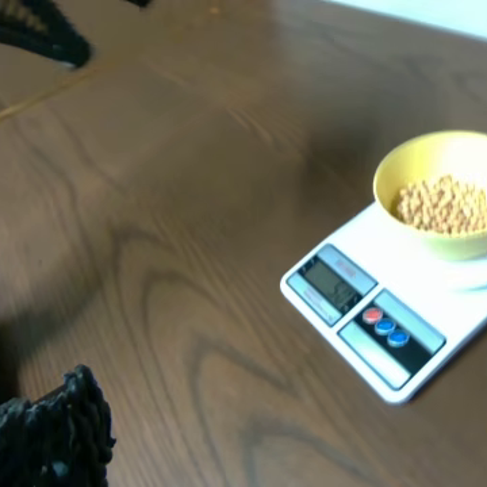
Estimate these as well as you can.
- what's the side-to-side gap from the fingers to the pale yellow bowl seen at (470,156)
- The arm's lateral step to align the jaws with the pale yellow bowl is 13.8 centimeters to the right.
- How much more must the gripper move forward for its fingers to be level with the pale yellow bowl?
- The forward distance from the fingertips along the approach axis to the pale yellow bowl is 30.4 centimeters.
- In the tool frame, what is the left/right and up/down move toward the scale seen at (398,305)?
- The alignment correction needed for the scale seen at (398,305) in the end effector's frame is 7.1 centimeters to the right and 12.2 centimeters down.
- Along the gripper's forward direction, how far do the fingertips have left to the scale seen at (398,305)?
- The axial distance from the jaws to the scale is 22.8 centimeters.
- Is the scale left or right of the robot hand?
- Horizontally, the scale is offset from the gripper to the right.
